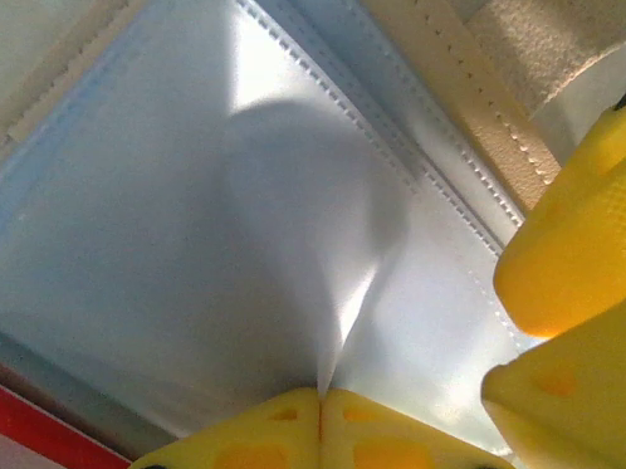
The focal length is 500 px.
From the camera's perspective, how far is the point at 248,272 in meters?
0.084

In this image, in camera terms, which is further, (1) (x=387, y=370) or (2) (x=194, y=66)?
(1) (x=387, y=370)

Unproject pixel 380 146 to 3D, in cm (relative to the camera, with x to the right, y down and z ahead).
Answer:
(1.2, -1.5, 8.5)

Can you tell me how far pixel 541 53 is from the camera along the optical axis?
0.295 ft

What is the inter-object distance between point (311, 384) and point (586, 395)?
0.170 ft

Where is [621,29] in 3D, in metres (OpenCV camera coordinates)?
(0.059, -0.039, 0.093)

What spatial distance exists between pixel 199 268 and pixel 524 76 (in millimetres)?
68

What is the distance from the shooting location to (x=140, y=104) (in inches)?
2.91

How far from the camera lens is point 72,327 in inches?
3.02

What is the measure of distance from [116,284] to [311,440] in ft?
0.126

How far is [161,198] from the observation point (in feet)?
0.256

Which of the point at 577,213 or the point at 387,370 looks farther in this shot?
the point at 387,370

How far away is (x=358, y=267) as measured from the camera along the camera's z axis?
87 mm

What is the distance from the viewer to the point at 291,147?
0.268ft

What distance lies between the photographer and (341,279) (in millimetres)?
87

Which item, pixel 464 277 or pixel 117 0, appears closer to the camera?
pixel 117 0

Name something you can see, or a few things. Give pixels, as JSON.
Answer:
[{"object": "clear plastic pocket leaf", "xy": [287, 219]}]
